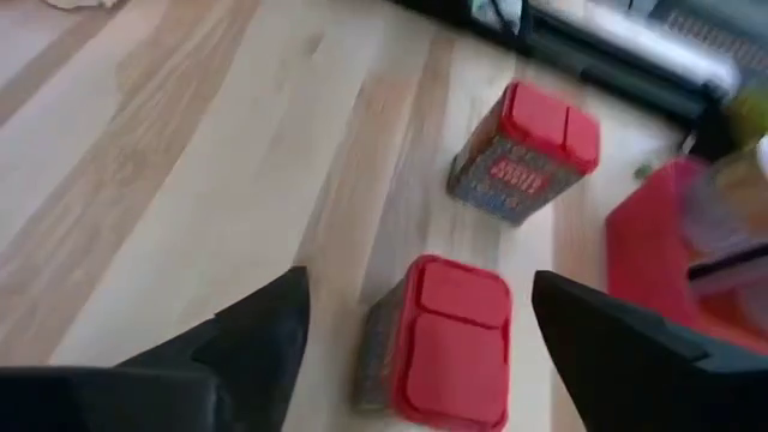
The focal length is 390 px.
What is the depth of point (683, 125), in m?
0.411
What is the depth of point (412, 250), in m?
0.271
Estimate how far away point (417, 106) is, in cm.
33.8
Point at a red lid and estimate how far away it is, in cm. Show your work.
Pixel: (451, 348)
Edge pixels: (397, 340), (509, 346)
Apparent size = sqrt((509 - 397)**2 + (346 - 340)**2) = 112 px
Physical size ~ 4.7 cm
Distance from the camera = focal length * physical size / apparent size = 390 * 4.7 / 112 = 16.4 cm
